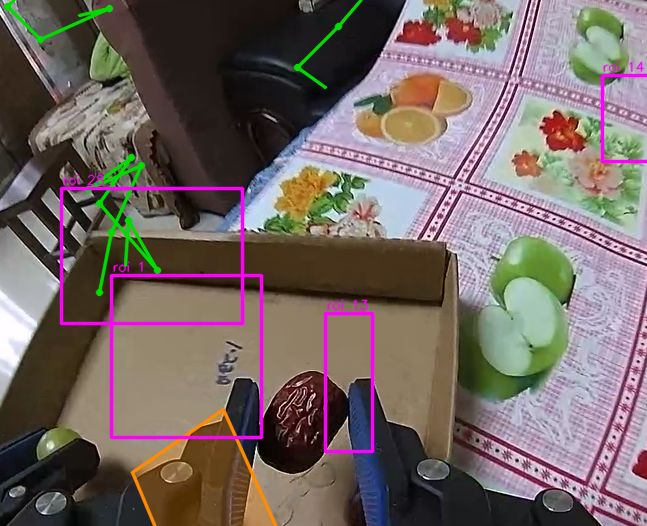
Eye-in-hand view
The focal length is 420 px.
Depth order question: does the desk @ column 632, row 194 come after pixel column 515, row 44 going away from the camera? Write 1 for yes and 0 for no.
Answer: 0
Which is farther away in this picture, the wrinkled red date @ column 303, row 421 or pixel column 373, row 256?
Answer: Comparing how far the wrinkled red date @ column 303, row 421 and pixel column 373, row 256 are from the camera, the farther is pixel column 373, row 256.
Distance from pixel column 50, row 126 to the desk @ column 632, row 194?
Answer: Measured in 3D, the distance from the desk @ column 632, row 194 to pixel column 50, row 126 is 244.6 cm.
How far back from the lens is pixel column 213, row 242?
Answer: Pixel column 213, row 242 sits 19.9 cm from the camera.
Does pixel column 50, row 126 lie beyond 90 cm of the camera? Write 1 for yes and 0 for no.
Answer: 1
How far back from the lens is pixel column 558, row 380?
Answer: Pixel column 558, row 380 lies at roughly 15.6 cm from the camera.
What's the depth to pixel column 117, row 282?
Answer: From the viewpoint of this photo, pixel column 117, row 282 is 24.4 cm away.
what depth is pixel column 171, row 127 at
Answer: Relative to the camera, pixel column 171, row 127 sits at a depth of 119.6 cm.
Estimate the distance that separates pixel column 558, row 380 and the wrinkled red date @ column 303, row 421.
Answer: The Euclidean distance from pixel column 558, row 380 to the wrinkled red date @ column 303, row 421 measures 11.5 cm.
